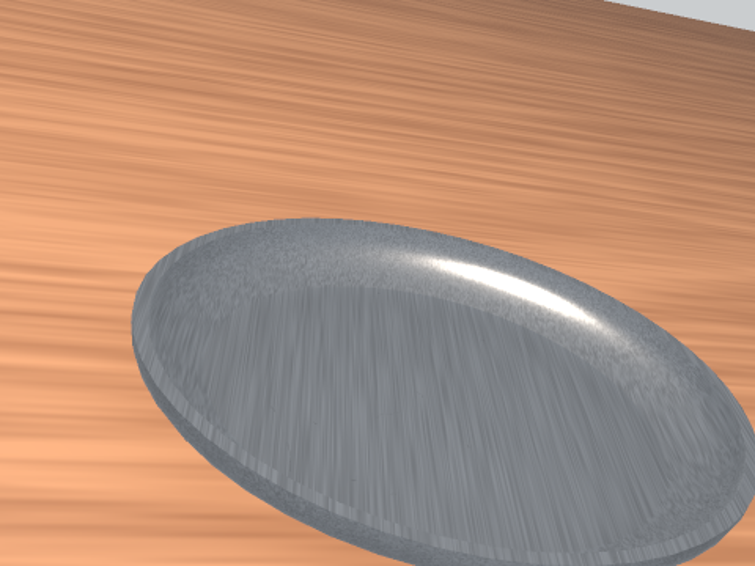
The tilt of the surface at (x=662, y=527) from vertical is 68°.
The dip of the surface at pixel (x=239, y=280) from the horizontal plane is 27°.
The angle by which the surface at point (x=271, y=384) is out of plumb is 90°.
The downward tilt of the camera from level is 24°.
